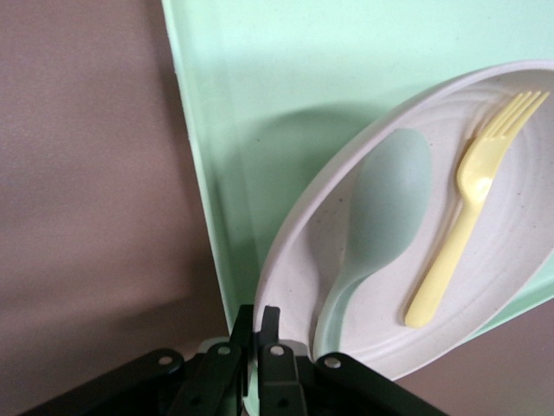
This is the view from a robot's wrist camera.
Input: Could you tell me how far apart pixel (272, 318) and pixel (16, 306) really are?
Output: roughly 10.8 cm
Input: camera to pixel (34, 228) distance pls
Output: roughly 13.6 cm
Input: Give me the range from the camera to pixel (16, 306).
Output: roughly 14.0 cm
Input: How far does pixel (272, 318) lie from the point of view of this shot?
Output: roughly 14.5 cm
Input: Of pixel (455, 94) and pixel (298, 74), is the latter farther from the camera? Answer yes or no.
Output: yes
